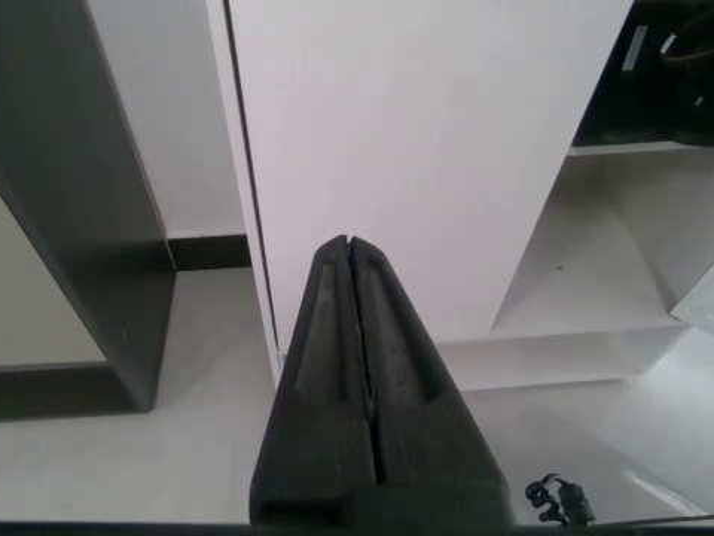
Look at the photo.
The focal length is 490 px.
> Need depth of the pale floor at 43,469 from the camera. Use centimeters.
The camera is 41.4 centimeters from the pale floor at 43,469.
> which one closer to camera, the spot at pixel 180,106 or the spot at pixel 333,145?
The spot at pixel 333,145 is the nearer one.
> How far from the camera would you say the spot at pixel 167,145 is in centimeters?
Estimated at 45.3 centimeters.
> Please compare the spot at pixel 638,334 and the spot at pixel 265,139 and say which is nearer to the camera.
The spot at pixel 265,139 is the nearer one.
> What's the z-distance of the spot at pixel 235,378 from the camera in centimeters?
I'd say 48.9 centimeters.
> From where this photo was taken, how far away is the spot at pixel 469,265 in centimeters?
I'd estimate 34.2 centimeters.
> How far is the pale floor at 43,469 from the spot at pixel 235,378 in centimeters?
About 19.2 centimeters apart.
> So how far is the spot at pixel 167,145 from the spot at pixel 469,265 in centimeters?
They're about 30.5 centimeters apart.
